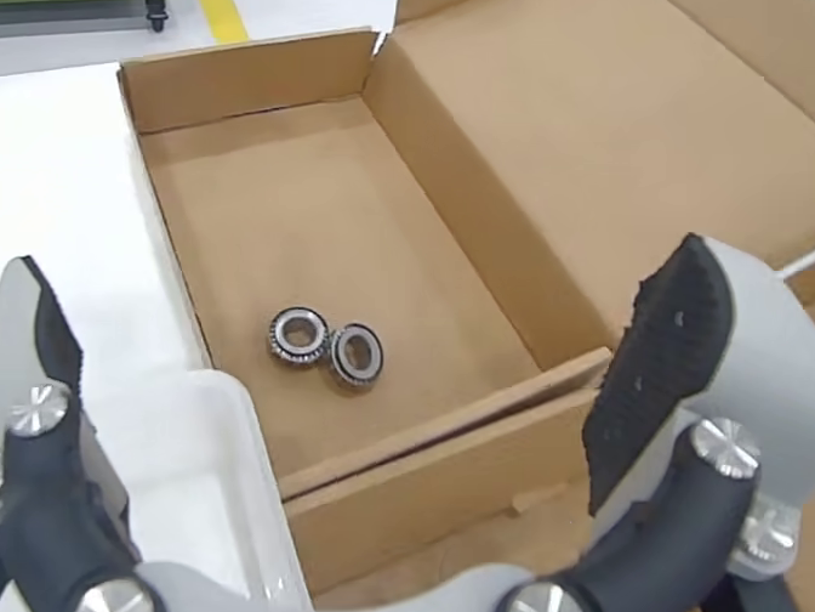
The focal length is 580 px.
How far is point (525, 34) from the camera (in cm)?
45.5
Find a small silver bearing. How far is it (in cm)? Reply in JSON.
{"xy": [297, 333], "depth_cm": 36.6}
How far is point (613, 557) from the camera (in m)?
0.07
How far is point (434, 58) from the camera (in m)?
0.45
